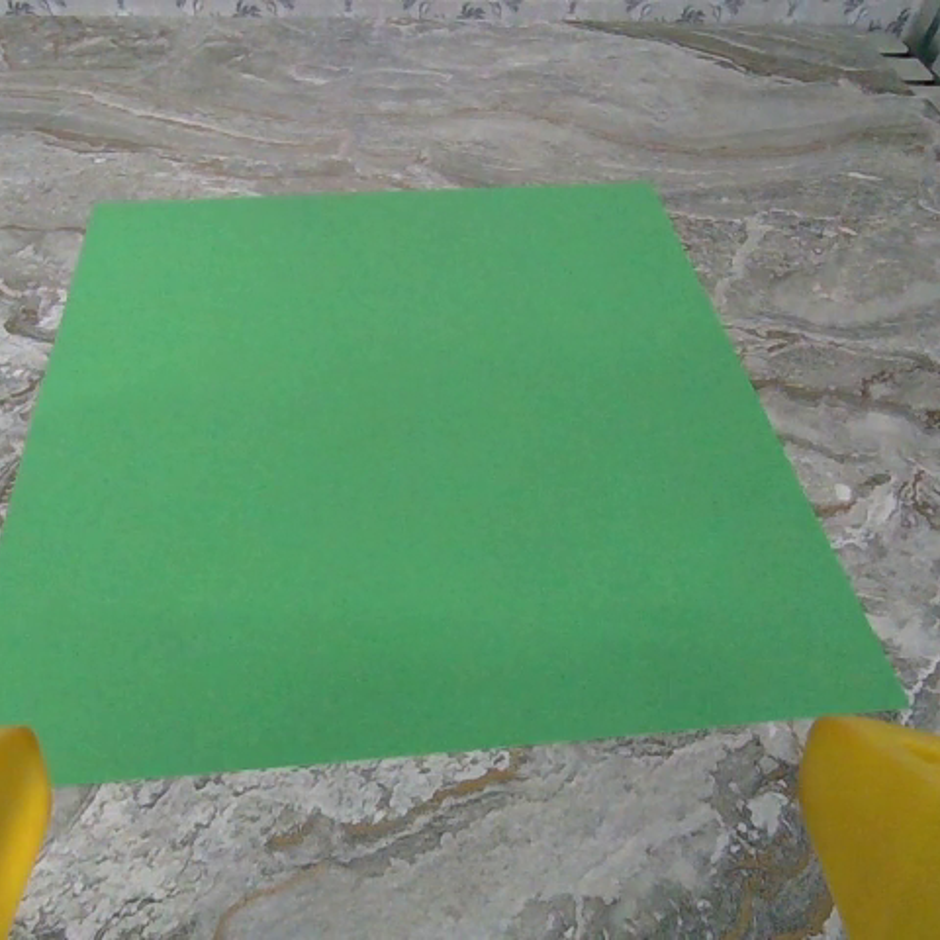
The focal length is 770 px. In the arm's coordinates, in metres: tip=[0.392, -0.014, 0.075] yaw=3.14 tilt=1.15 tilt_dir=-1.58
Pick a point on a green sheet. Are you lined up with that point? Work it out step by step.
Green sheet: pixel (396, 470)
Where the gripper would land, going straight down: (420, 875)
Offset right in the picture ≈ -0.004 m
Offset up in the picture ≈ 0.092 m
Picture right, in the arm's axes = (cos(yaw), sin(yaw)) = (cos(3.14), sin(3.14)) = (-1.000, 0.002)
Picture up, in the arm's axes = (-sin(yaw), cos(yaw)) = (-0.002, -1.000)
Move = offset right · picture right + offset up · picture up = -0.004 · (-1.000, 0.002) + 0.092 · (-0.002, -1.000) = (0.004, -0.092) m
Target = tip + move = (0.392, -0.014) + (0.004, -0.092) = (0.396, -0.106) m
Length of the move = √(0.004² + (-0.092)²) = 0.092 m
Lined up (within 0.02 m)? 0.092 ≥ 0.02, so no
